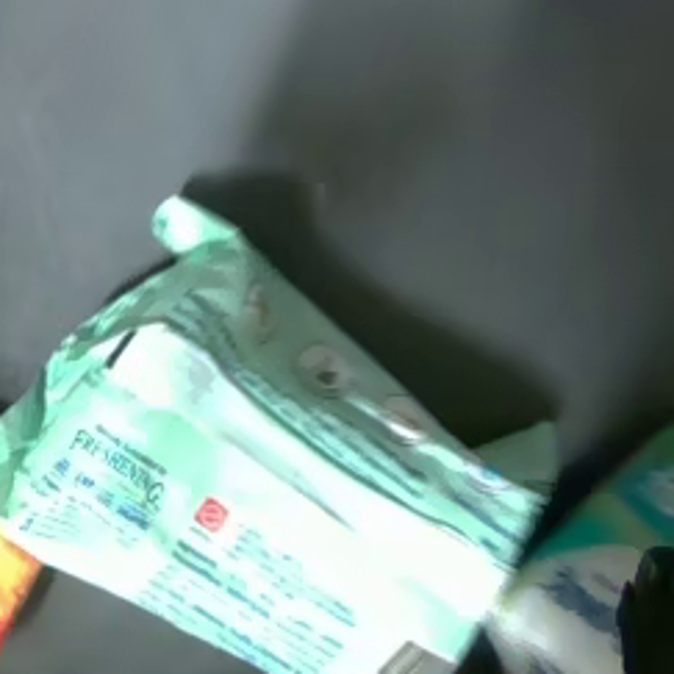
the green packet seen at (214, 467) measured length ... 98 mm
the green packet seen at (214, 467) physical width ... 64 mm
